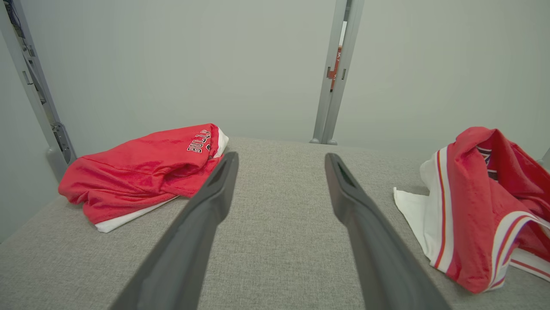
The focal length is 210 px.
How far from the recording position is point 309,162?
0.387 metres

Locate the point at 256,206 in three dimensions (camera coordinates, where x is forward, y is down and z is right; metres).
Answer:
(0.278, 0.078, -0.023)

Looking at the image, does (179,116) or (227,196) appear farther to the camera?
(179,116)

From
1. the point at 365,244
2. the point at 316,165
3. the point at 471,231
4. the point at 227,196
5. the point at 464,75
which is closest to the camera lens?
the point at 365,244

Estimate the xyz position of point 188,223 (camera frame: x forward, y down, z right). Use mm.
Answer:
(67, 24, -28)

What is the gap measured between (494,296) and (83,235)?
443 millimetres

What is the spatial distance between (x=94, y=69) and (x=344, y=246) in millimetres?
888

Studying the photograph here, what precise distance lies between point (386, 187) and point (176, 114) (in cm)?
70.0

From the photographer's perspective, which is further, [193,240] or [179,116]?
[179,116]

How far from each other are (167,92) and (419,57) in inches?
33.15

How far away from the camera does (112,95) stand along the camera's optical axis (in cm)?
71.5

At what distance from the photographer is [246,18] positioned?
61.5cm

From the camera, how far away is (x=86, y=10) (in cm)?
59.3

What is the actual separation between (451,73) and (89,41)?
1181 millimetres

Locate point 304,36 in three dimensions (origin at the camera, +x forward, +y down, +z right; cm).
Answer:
(63.8, -34.2, 9.1)

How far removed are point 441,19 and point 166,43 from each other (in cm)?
84.4

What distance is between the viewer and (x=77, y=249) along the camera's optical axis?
212 millimetres

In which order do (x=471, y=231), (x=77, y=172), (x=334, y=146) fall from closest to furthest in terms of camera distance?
(x=471, y=231) → (x=77, y=172) → (x=334, y=146)

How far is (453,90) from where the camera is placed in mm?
705

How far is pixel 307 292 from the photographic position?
193 millimetres

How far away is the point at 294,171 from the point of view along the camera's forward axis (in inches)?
14.09

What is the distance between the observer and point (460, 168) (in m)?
0.220
